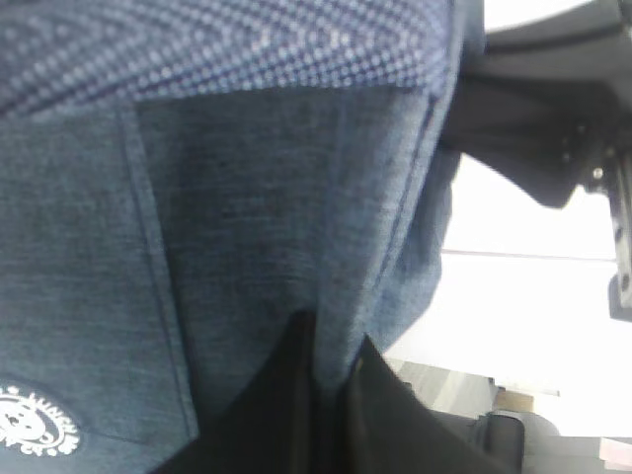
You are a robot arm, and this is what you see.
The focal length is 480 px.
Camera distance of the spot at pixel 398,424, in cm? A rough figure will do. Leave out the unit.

7

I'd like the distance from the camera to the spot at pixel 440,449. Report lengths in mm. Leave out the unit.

66

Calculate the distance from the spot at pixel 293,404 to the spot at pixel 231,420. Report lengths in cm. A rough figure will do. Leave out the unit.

1

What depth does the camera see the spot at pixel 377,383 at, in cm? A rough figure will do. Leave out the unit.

9

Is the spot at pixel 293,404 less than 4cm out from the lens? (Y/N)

N.

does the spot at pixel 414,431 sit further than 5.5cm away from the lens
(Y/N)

Y.

